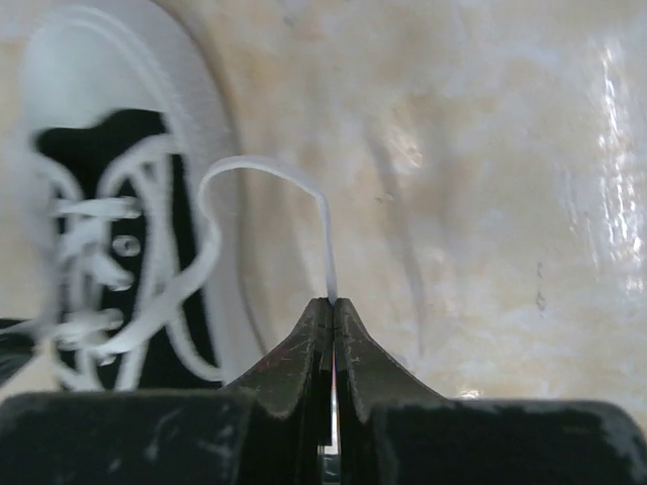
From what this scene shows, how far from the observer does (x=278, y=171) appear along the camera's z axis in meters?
0.20

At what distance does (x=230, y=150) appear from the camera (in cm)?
19.9

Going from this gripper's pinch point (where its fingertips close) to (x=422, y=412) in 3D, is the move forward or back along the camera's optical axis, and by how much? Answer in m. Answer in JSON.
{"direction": "back", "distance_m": 0.117}

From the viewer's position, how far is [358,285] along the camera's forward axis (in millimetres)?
208

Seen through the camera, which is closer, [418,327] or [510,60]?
[510,60]

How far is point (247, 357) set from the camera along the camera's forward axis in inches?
8.76

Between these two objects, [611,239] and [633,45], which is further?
[611,239]

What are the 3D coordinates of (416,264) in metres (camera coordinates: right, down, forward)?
(0.042, 0.010, 0.195)

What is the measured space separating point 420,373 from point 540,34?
15.4cm

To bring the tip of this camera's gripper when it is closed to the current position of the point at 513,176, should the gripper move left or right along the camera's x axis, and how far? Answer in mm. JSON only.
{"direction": "right", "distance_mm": 71}

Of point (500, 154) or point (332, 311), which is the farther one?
point (500, 154)

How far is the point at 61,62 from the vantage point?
172 mm

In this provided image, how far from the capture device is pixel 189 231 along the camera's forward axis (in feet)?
0.59

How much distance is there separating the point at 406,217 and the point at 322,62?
0.07 m

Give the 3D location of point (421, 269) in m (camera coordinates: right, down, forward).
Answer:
(0.044, 0.012, 0.195)

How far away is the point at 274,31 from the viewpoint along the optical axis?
0.18 m

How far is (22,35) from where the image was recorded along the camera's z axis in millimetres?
227

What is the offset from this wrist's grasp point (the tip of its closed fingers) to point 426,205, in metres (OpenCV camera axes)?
(0.041, -0.037, 0.035)

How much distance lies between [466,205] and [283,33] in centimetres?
10.3

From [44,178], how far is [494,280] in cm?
19.9

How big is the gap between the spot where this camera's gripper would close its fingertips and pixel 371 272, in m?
0.06

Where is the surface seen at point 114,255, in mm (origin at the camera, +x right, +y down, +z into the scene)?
(-83, 5, 177)

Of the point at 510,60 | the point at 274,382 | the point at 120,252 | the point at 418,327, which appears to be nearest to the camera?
the point at 274,382

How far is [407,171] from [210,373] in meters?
0.12

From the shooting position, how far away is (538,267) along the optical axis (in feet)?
0.58

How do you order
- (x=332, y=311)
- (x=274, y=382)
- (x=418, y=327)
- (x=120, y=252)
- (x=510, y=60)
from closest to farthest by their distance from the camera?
(x=274, y=382), (x=332, y=311), (x=510, y=60), (x=120, y=252), (x=418, y=327)

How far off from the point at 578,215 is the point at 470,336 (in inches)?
2.78
